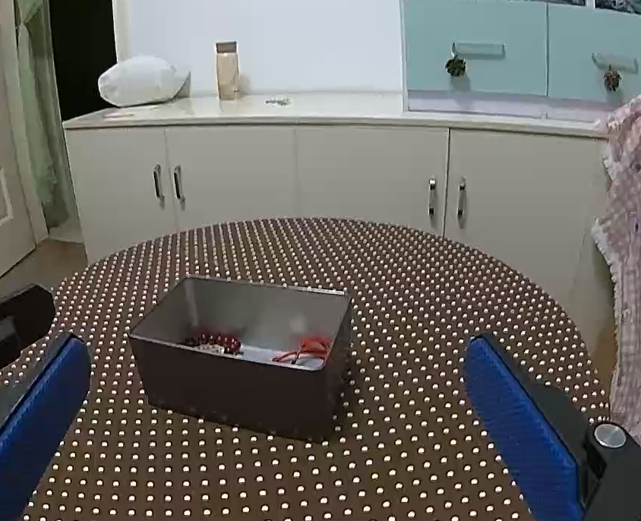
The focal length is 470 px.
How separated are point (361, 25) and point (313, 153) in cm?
55.8

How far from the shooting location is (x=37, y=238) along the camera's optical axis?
2.21m

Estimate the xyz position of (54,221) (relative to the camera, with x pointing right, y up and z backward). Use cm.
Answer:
(-150.6, 19.3, -235.5)

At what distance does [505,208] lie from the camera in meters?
1.06

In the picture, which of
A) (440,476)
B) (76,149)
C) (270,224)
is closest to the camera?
(440,476)

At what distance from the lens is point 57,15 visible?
1.99 meters

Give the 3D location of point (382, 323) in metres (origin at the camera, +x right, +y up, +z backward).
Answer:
(0.058, -0.058, -0.431)

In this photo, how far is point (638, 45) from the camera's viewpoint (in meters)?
0.88

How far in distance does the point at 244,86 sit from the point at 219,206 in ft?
1.80

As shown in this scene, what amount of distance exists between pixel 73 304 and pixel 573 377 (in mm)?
486

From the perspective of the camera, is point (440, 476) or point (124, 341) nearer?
point (440, 476)

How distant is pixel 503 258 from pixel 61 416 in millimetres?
1153

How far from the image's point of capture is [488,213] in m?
1.08

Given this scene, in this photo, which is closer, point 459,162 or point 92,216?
point 459,162

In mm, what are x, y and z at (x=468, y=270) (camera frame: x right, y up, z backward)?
(165, -14, -508)

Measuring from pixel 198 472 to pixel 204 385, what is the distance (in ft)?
0.20

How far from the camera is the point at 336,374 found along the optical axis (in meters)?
0.32

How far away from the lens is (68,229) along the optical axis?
234.1cm

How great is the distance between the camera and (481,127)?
1.00m

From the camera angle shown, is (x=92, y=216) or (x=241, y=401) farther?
(x=92, y=216)

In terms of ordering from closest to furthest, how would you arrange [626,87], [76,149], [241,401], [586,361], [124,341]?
[241,401], [586,361], [124,341], [626,87], [76,149]

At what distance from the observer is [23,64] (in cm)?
190.0

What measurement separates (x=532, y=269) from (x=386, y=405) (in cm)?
91.9
